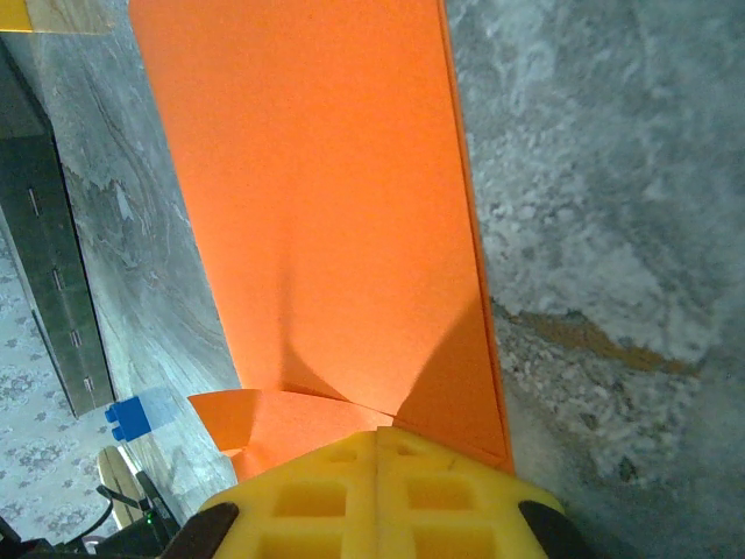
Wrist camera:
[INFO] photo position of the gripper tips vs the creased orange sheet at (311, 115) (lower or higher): lower
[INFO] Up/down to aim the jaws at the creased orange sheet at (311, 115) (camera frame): up
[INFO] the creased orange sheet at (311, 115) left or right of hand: left
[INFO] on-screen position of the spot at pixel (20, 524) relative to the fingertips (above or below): below
